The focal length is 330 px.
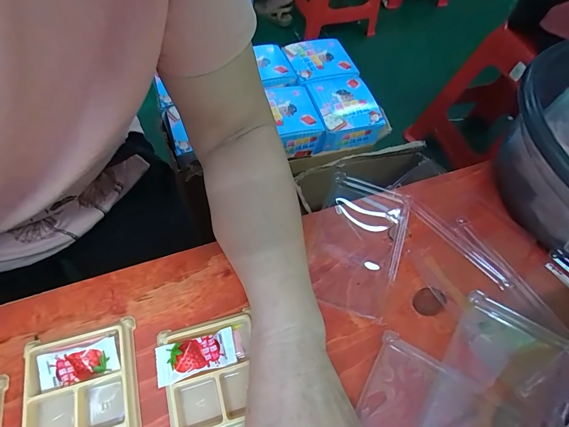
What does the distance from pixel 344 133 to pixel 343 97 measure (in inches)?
3.88

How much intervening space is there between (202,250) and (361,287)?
14.7 cm

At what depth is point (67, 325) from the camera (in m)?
0.26

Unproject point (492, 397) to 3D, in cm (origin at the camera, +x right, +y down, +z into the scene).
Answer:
(16.2, 14.4, 27.0)

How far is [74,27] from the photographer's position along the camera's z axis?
0.679 ft

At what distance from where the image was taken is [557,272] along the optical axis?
0.33 meters

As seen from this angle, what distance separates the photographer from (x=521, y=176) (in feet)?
1.10

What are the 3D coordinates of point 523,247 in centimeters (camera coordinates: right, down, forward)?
(23.9, 3.4, 34.7)

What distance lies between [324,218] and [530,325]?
0.18m

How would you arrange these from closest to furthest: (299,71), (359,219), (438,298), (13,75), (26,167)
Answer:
(13,75)
(26,167)
(438,298)
(359,219)
(299,71)

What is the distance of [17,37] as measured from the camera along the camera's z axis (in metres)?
0.17

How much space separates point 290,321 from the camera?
222 millimetres

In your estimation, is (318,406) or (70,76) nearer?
(318,406)

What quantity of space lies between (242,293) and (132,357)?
9.8 centimetres

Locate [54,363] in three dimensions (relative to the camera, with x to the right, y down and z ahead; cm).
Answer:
(-17.0, 11.1, 23.9)

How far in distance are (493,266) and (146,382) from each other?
310mm

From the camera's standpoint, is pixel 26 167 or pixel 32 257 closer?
pixel 26 167

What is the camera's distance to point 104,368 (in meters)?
0.24

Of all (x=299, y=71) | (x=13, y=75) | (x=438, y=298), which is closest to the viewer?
(x=13, y=75)

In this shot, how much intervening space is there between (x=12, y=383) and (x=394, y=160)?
32.04 inches

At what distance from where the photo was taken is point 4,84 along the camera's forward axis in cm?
18.1

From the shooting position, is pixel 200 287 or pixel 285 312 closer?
pixel 285 312

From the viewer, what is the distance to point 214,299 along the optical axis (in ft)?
0.94
